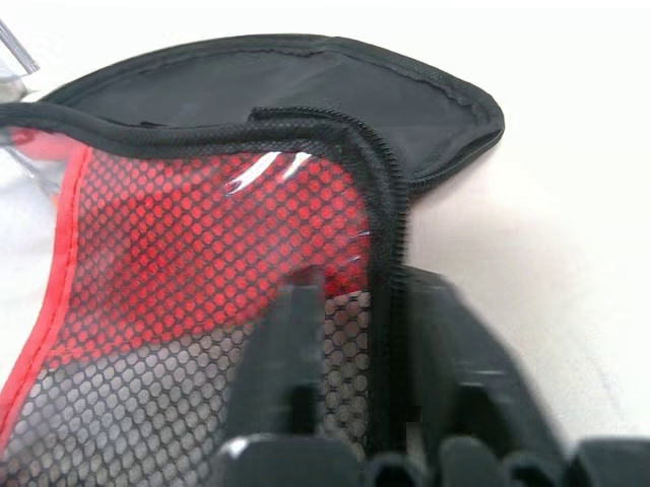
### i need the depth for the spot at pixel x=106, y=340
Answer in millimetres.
117 mm

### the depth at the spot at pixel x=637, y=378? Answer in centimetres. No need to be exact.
10 cm

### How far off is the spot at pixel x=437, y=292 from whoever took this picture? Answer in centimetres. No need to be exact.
8 cm

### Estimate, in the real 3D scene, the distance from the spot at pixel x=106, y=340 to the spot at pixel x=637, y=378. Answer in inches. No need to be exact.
6 in

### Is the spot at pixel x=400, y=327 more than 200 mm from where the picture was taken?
no

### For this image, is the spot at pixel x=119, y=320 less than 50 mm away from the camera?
no

